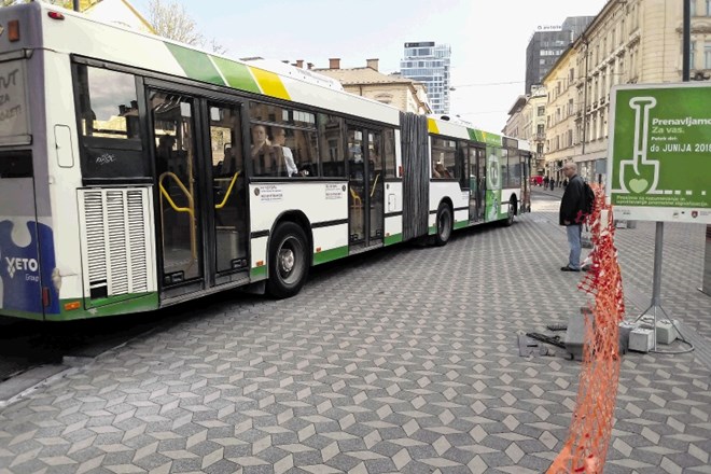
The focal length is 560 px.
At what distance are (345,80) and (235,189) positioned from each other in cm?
6306

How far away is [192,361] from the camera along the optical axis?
5.28m

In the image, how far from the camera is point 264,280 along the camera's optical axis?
7.58 metres

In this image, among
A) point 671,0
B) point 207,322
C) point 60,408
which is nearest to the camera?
point 60,408

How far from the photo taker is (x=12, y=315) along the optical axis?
16.4 ft

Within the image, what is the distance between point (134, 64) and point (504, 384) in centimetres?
449

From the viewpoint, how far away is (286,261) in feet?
26.1

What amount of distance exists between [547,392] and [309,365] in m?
2.05

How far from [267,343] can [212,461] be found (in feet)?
7.90

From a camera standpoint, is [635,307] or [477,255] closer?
[635,307]

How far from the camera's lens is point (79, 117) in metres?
4.87

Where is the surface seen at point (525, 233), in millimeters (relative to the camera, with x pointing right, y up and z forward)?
(5185, 115, 17156)

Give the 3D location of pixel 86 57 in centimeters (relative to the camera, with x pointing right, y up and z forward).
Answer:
(-236, 157, 493)

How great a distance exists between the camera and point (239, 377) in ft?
15.8

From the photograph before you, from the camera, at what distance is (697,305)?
24.0 feet

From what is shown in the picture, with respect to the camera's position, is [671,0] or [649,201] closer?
[649,201]

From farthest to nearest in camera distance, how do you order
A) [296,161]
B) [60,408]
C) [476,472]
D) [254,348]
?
[296,161]
[254,348]
[60,408]
[476,472]

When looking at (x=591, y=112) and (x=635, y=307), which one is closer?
(x=635, y=307)

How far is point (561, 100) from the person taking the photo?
75.3 metres

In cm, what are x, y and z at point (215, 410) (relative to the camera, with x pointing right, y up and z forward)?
(-103, -128, 414)

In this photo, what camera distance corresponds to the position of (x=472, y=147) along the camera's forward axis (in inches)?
607

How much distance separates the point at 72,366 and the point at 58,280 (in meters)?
0.89

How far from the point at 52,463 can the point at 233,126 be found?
170 inches
